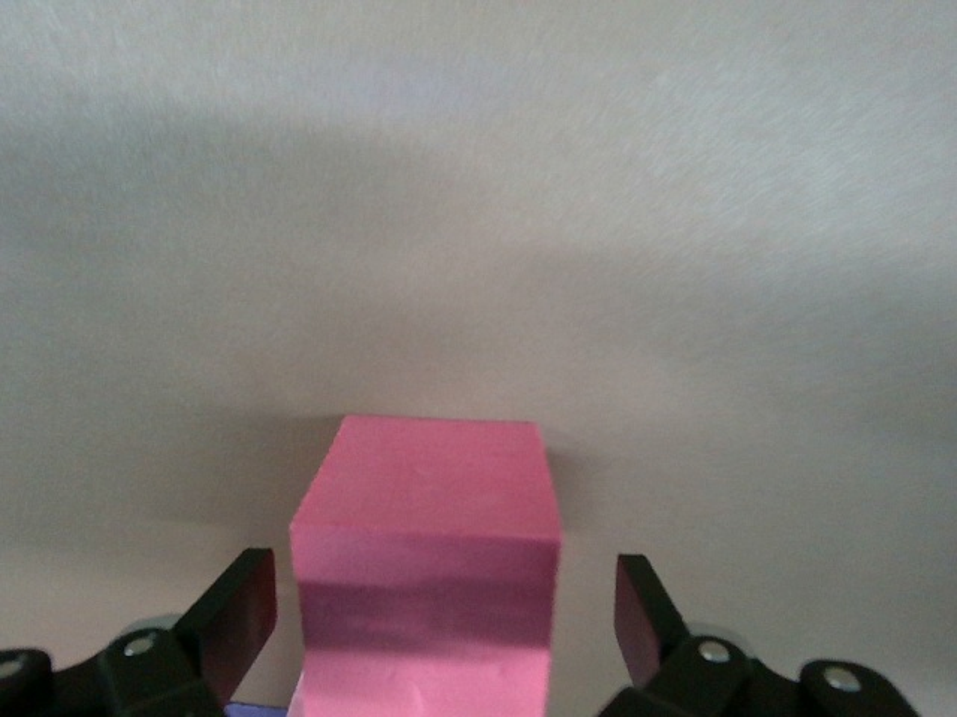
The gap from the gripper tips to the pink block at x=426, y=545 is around 4.7 cm.
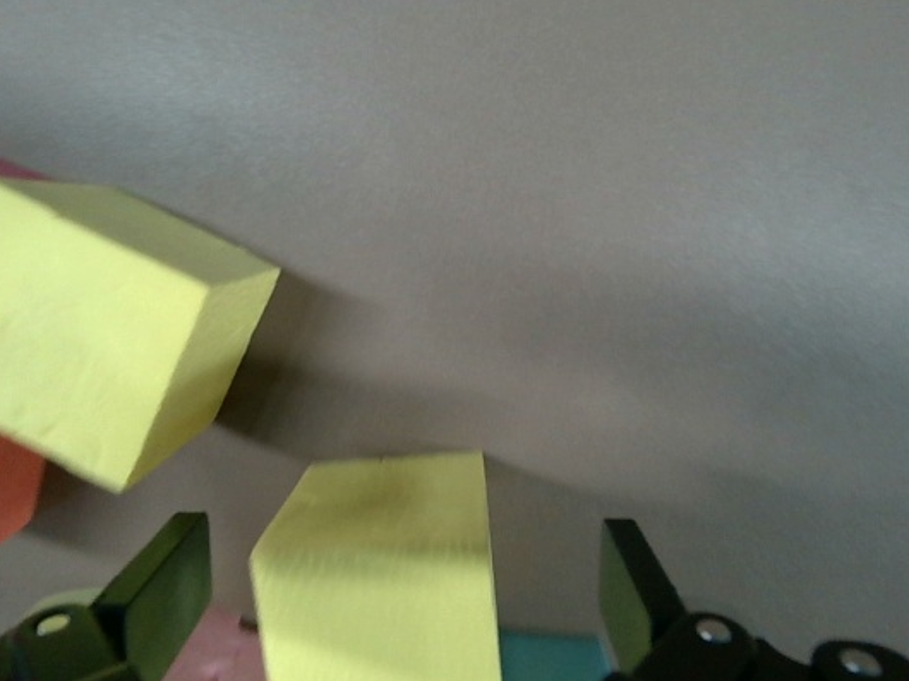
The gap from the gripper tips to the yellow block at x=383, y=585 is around 1.0 cm.
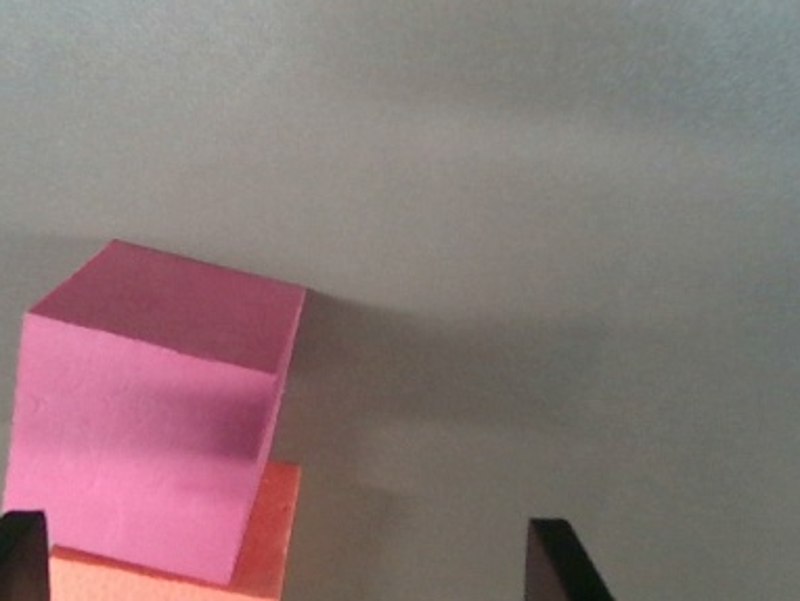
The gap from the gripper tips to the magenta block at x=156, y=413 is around 4.9 cm.
